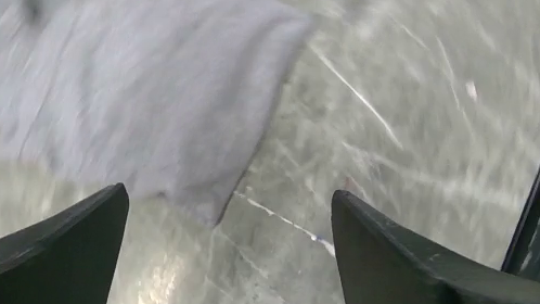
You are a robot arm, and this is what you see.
Prompt: Give the straight-line distance between the grey garment at (117, 64) and the tool tip. I need it in cm.
Response: 24.2 cm

